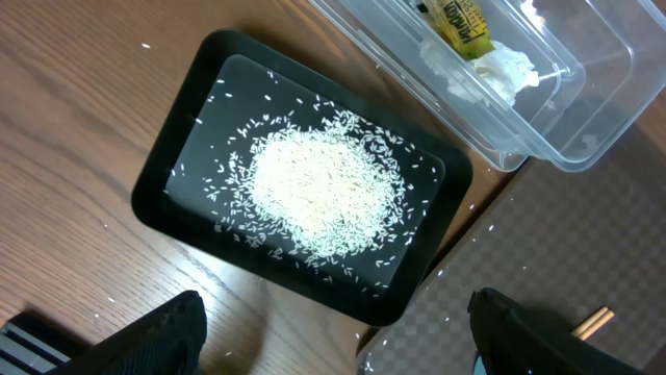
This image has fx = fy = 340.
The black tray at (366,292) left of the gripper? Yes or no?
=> no
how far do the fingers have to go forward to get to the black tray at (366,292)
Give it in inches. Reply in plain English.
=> The remaining forward travel before the fingers are even with the black tray at (366,292) is 8.0 in.
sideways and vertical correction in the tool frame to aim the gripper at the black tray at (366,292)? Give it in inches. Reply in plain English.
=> Aligning the claw with the black tray at (366,292) in the gripper's frame takes 1.3 in to the right and 7.3 in down.
